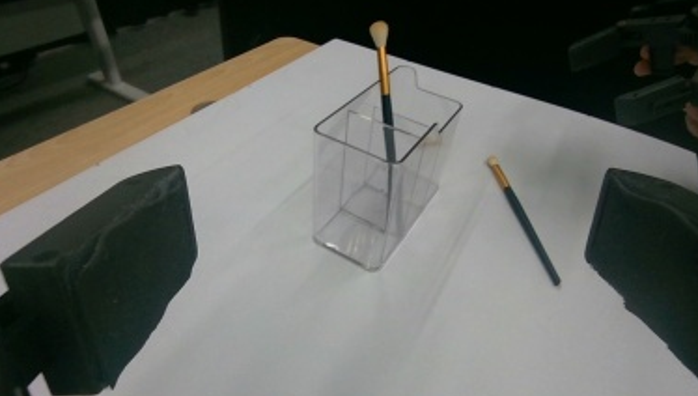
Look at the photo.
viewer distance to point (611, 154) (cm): 44.2
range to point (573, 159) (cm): 43.0
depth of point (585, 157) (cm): 43.3
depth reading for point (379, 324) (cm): 27.1
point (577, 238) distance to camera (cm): 34.2
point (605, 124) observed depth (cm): 49.3
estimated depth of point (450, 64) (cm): 93.2
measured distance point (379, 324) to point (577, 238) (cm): 19.6
